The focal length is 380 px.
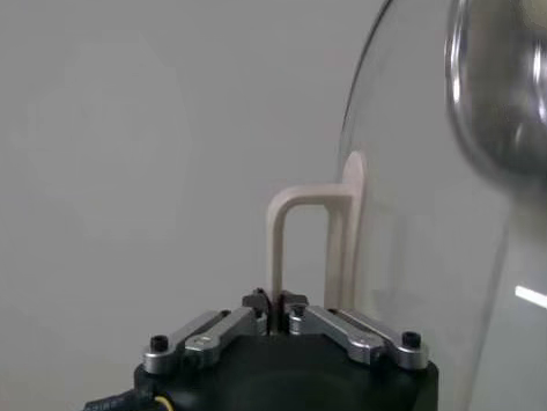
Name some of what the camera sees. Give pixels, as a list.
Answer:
- glass (457, 259)

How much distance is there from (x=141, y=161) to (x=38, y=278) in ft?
0.802

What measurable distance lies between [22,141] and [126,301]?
0.277 meters

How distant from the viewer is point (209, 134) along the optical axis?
0.530 m

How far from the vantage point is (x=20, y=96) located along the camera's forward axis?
512 millimetres

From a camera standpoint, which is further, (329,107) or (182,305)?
(182,305)

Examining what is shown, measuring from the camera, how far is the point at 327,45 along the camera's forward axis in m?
0.514

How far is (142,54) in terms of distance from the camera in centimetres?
50.9

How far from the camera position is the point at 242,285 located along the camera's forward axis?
0.569 m

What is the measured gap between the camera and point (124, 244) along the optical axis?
553 mm

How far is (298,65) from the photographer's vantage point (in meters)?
0.518

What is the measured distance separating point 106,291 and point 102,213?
12.0 cm

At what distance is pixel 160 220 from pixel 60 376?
310 millimetres

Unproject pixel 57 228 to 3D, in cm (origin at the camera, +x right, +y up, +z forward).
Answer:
(-32.2, -3.4, 54.5)

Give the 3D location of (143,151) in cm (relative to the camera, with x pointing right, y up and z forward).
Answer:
(-18.4, 7.7, 53.0)

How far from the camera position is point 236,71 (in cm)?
51.7
